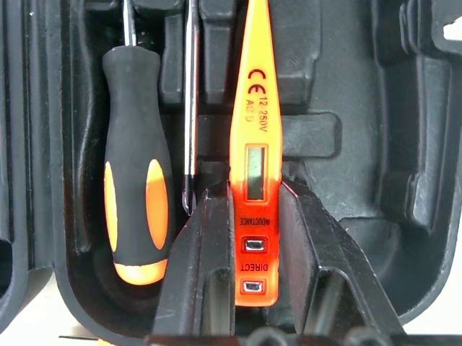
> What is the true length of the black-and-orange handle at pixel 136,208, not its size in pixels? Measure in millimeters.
83
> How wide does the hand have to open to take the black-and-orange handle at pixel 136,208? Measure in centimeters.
2.2
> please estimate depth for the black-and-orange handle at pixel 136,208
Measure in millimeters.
96
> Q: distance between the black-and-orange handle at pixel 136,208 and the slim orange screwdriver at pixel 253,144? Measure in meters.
0.045
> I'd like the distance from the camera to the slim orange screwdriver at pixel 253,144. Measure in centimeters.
9.1
